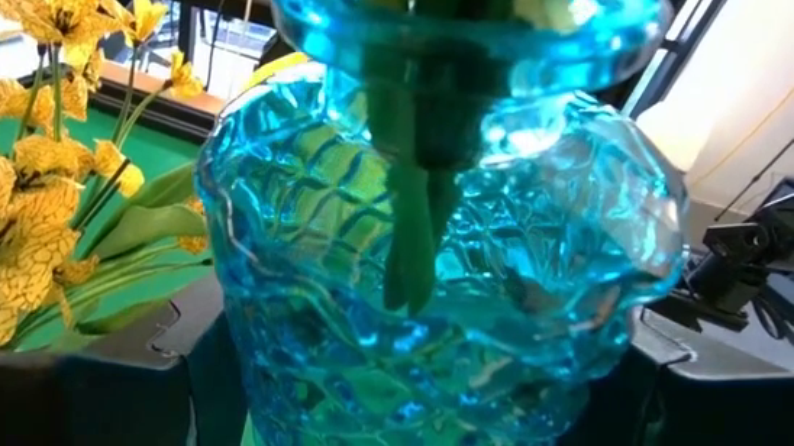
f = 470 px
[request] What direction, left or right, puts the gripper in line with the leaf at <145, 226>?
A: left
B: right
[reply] A
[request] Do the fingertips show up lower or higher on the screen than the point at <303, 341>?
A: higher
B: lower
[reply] A
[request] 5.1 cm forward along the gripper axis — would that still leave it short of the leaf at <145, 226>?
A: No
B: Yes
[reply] B
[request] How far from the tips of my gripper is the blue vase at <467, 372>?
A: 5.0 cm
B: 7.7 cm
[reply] A
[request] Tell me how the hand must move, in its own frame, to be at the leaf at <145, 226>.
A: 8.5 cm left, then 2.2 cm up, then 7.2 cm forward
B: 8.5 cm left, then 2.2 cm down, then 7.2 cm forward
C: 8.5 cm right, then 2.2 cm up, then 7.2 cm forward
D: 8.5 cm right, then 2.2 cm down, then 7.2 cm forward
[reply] B
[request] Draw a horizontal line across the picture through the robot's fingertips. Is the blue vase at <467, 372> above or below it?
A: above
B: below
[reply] B
